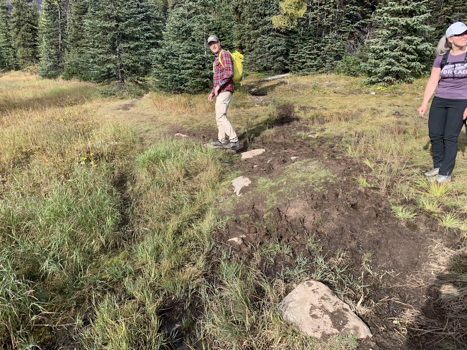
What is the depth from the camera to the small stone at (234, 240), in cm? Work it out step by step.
Edges: (227, 241), (242, 241)
Actual span across the view ≈ 19.4 cm
Span in the image = 242 − 227 = 15 px
Focal length ≈ 250 px
Distance from the camera = focal length × actual span ÷ span in the image = 250 × 19.4 ÷ 15 = 323.3 cm
